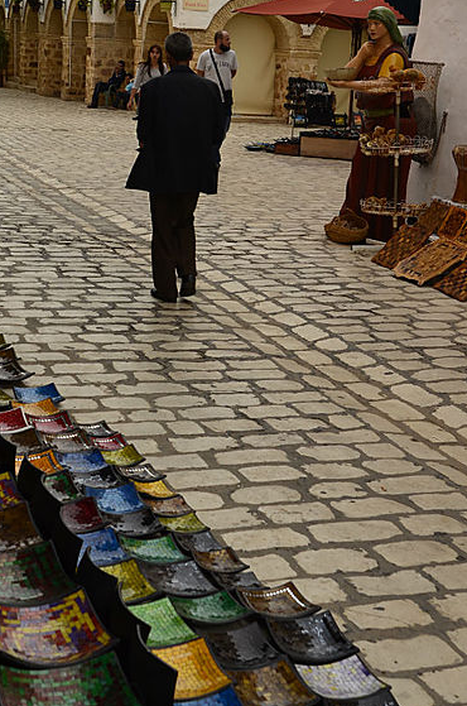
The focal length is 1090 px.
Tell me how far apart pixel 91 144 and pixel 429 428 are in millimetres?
14528

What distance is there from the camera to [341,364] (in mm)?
6522

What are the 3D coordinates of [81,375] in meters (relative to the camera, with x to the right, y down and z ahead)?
(-0.82, 0.12, 5.87)

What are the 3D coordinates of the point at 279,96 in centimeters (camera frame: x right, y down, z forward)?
(119, -659, 2776)

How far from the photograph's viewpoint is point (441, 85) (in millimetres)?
9938

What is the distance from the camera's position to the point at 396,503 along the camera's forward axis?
4.58 meters

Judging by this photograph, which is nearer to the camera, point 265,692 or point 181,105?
point 265,692

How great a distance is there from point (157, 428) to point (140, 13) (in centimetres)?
2549

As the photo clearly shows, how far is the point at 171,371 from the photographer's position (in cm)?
612

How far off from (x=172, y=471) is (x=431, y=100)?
20.0ft

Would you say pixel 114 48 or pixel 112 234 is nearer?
pixel 112 234

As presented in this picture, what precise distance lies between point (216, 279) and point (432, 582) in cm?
489

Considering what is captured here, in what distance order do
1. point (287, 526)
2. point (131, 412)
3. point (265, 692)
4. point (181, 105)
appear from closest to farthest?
point (265, 692) → point (287, 526) → point (131, 412) → point (181, 105)

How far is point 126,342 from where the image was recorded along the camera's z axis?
21.6ft

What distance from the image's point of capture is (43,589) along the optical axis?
274 cm

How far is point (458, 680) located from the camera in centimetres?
331

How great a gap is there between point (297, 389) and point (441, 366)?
1.03 metres

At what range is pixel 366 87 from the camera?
9.04m

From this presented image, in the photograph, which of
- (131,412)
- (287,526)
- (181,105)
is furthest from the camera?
(181,105)

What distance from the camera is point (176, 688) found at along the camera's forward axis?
2678 millimetres

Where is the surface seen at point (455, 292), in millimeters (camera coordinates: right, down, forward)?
(1697, -468, 8423)

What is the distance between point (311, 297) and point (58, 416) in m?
3.92

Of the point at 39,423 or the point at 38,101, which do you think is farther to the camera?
the point at 38,101
